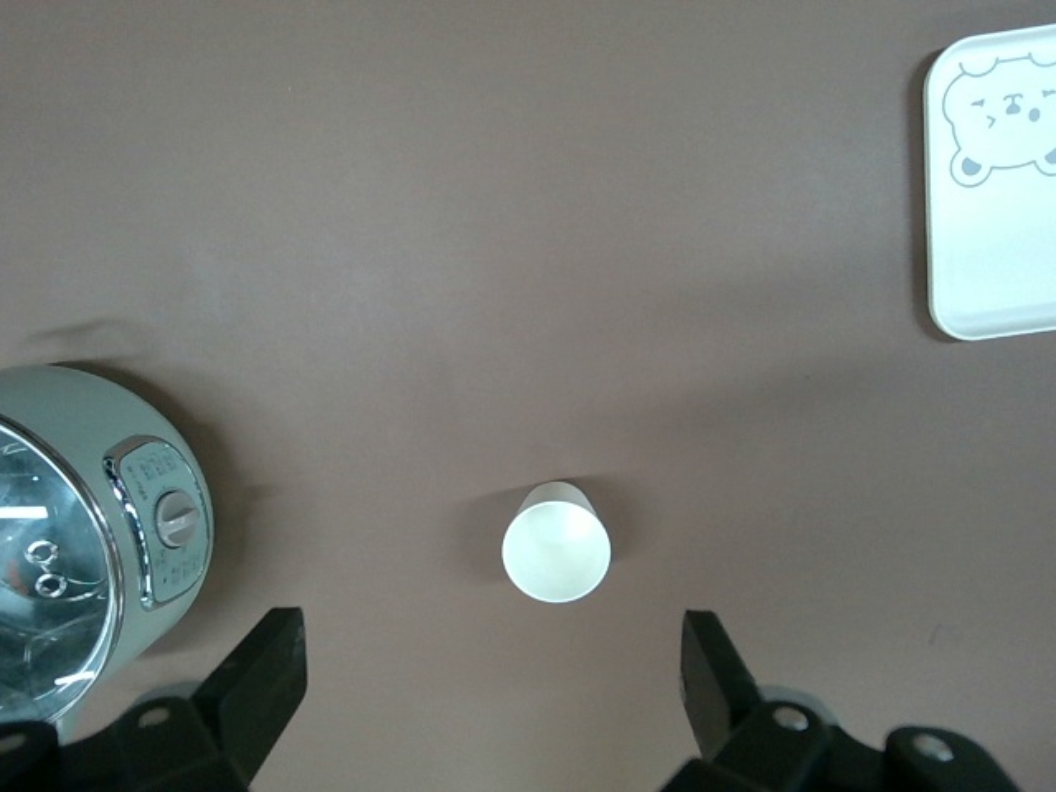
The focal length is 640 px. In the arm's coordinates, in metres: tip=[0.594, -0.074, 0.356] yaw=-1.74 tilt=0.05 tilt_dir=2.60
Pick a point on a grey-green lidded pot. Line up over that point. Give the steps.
Grey-green lidded pot: pixel (99, 429)
Going straight down, the gripper lands at: (529, 419)
Gap right in the image ≈ -0.297 m
Gap up in the image ≈ 0.012 m
Image right, in the arm's axes = (cos(yaw), sin(yaw)) = (cos(-1.74), sin(-1.74)) = (-0.168, -0.986)
Image up, in the arm's axes = (-sin(yaw), cos(yaw)) = (0.986, -0.168)
Move = gap right × image right + gap up × image up = -0.297 × (-0.168, -0.986) + 0.012 × (0.986, -0.168) = (0.062, 0.291) m
New position = tip + move = (0.594, -0.074) + (0.062, 0.291) = (0.656, 0.217) m
Length of the move = √(0.062² + 0.291²) = 0.298 m
Lined up before moving (within 0.02 m)? 0.298 ≥ 0.02, so no
